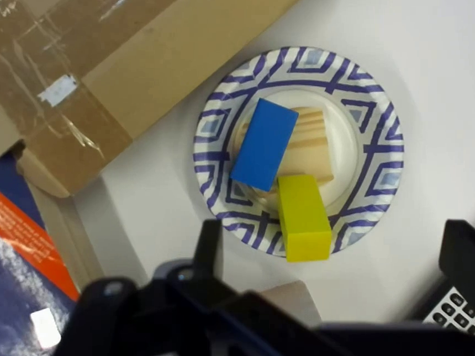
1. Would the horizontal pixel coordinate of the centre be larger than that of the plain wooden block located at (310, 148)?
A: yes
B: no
B: no
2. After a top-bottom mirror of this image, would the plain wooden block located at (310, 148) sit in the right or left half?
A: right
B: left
A: right
